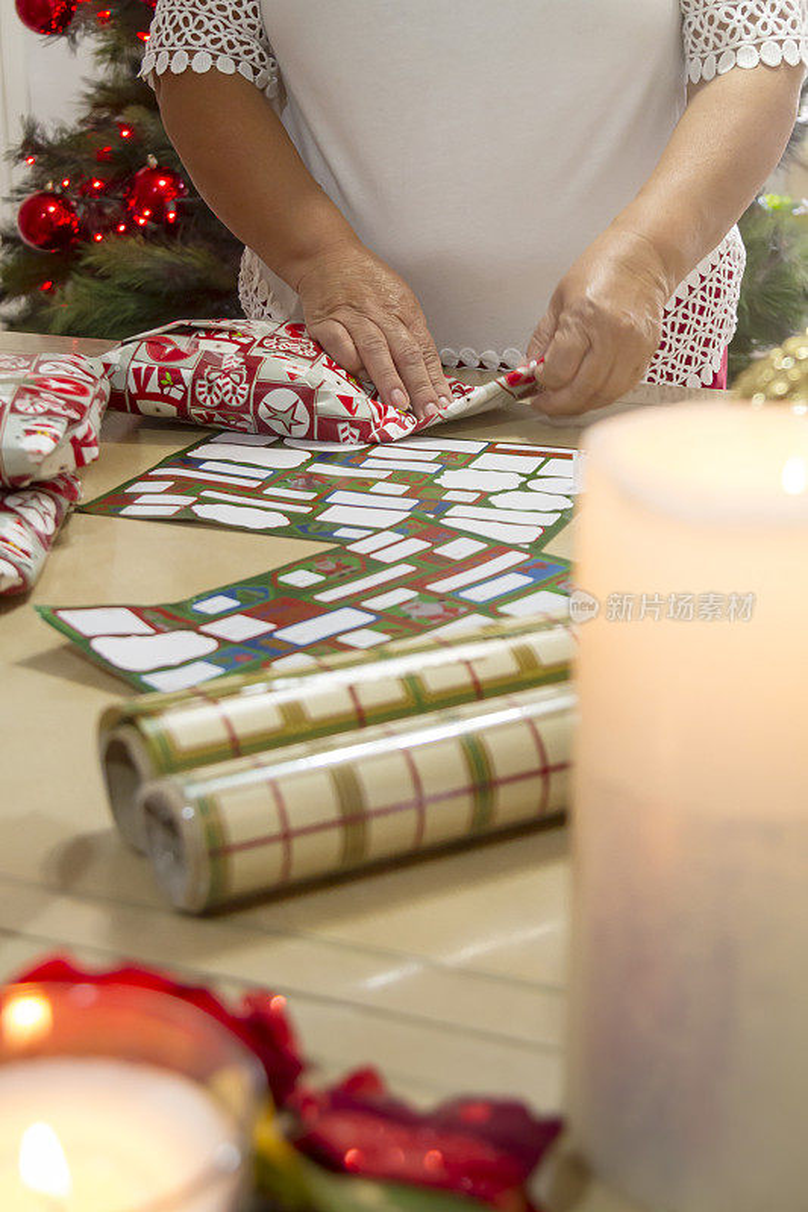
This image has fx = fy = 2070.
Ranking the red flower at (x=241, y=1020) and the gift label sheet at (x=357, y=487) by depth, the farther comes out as the gift label sheet.
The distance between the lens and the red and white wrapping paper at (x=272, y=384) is one hundred eighty-two centimetres.
